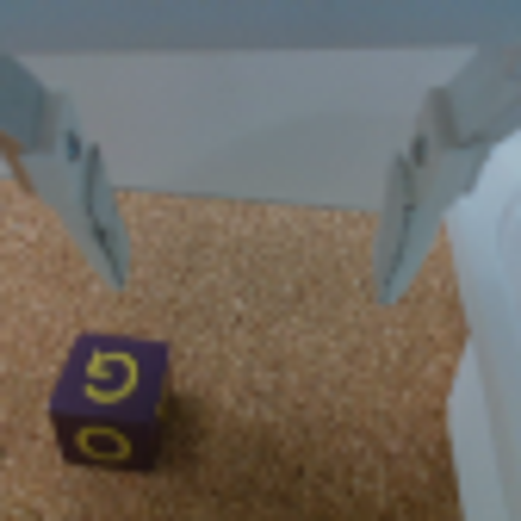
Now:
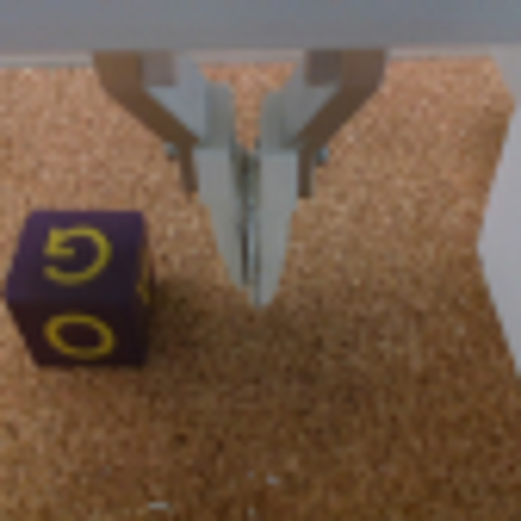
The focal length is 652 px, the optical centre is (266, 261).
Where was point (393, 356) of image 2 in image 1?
[363, 492]
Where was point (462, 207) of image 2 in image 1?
[440, 361]
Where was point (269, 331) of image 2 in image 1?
[260, 455]
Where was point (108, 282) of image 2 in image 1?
[133, 403]
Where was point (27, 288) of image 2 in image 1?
[69, 401]
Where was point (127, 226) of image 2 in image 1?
[154, 355]
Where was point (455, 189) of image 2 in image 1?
[438, 343]
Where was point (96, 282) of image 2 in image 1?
[123, 402]
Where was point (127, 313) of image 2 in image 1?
[144, 431]
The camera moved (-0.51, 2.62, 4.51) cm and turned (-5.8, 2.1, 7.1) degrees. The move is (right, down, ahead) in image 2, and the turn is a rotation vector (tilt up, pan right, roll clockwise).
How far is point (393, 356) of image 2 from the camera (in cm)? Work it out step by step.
In image 1: (363, 492)
Lens distortion: small
With the camera's turn undone = (363, 492) rotated by (5.8, -2.1, -7.1) degrees = (359, 408)
Shift in y = 408 − 356 = 52 px
Pixels from centre = 408 − 261 = 147 px
Depth = (focal length × move down − pixels from centre × move ahead) / shift = (652 × 2.62 − 147 × 4.51) / 52 = (1708.24 − 662.97) / 52 = 1045.27 / 52 = 20.1 cm
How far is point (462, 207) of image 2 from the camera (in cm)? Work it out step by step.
In image 1: (440, 361)
Lens distortion: small
With the camera's turn undone = (440, 361) rotated by (5.8, -2.1, -7.1) degrees = (420, 273)
Shift in y = 273 − 207 = 66 px
Pixels from centre = 273 − 261 = 12 px
Depth = (focal length × move down − pixels from centre × move ahead) / shift = (652 × 2.62 − 12 × 4.51) / 66 = (1708.24 − 54.12) / 66 = 1654.12 / 66 = 25.1 cm
